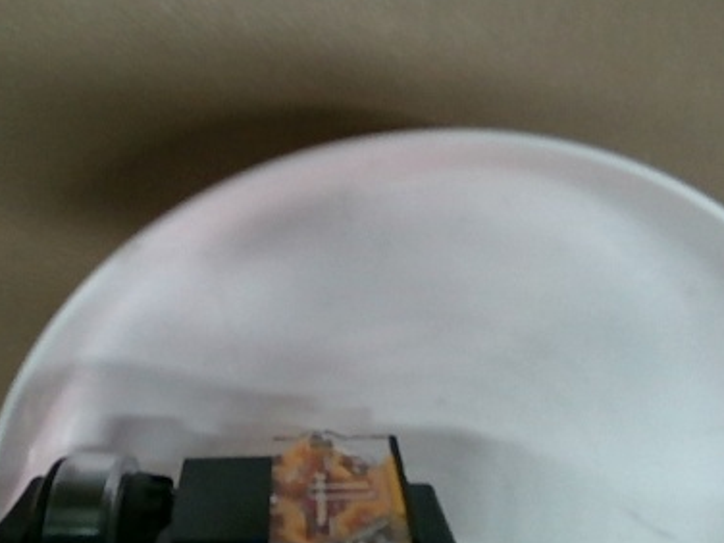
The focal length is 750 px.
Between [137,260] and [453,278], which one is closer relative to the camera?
[137,260]

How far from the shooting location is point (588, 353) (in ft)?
0.535

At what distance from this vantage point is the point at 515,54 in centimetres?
14.5

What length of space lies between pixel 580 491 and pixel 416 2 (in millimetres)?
112

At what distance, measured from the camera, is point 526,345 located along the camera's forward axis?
6.35 inches

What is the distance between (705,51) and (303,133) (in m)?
0.079

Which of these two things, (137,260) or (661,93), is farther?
(661,93)

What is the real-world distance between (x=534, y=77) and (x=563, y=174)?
0.020 m

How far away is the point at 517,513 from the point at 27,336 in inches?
4.51

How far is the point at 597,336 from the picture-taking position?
0.162 m

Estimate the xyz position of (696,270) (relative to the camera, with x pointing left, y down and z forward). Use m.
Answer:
(-0.066, 0.000, 0.156)

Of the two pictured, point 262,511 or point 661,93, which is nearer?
point 262,511

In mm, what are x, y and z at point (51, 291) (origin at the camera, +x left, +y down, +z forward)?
(64, 4, 149)

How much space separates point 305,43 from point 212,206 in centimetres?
3.7

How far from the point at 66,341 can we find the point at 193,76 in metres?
0.056

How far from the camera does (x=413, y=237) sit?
0.493 feet

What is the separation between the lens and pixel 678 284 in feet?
0.518

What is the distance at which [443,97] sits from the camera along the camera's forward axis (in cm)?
14.6

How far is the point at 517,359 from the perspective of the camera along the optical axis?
162 mm

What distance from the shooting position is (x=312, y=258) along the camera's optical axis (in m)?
0.150

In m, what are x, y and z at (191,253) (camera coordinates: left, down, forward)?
(0.033, -0.004, 0.140)
